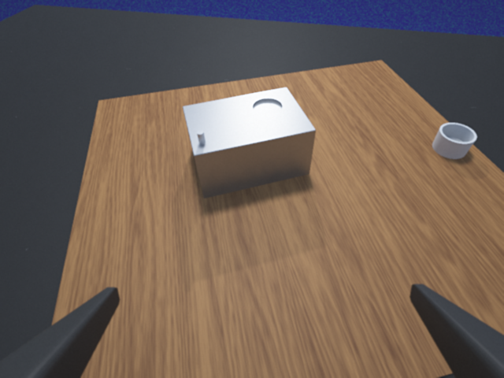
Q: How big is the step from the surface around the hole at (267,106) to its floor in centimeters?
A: 0.4
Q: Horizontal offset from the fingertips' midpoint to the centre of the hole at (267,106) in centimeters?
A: 23.3
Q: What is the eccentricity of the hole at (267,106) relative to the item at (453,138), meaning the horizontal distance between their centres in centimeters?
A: 20.6
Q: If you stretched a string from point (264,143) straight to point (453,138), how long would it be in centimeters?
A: 23.0
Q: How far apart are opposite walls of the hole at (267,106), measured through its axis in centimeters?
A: 3.1
